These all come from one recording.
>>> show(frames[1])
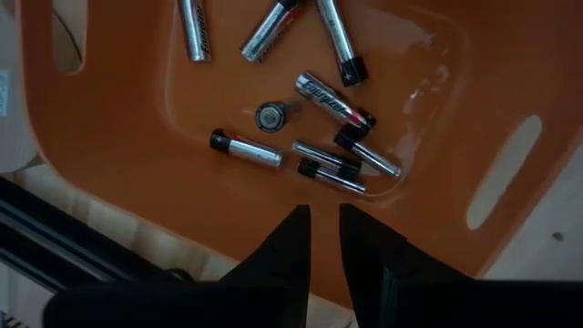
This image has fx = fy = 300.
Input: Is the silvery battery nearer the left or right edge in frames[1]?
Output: Left.
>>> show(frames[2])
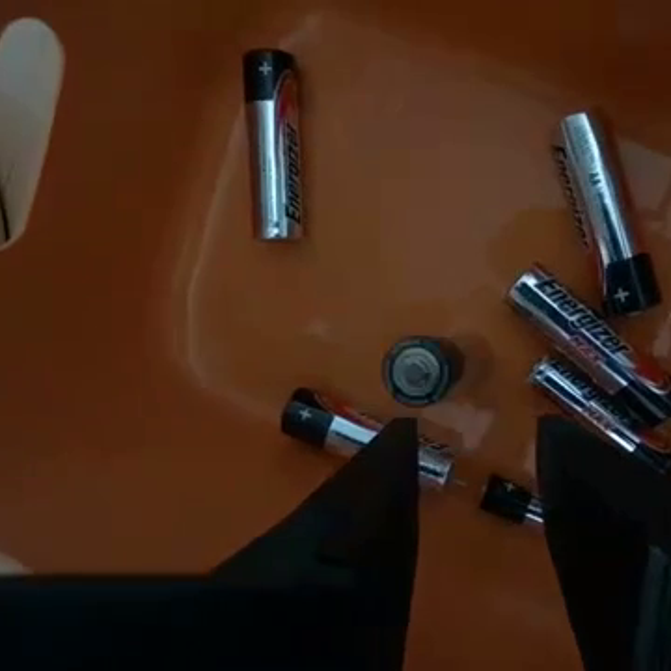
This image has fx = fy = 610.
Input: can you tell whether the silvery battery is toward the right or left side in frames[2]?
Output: Right.
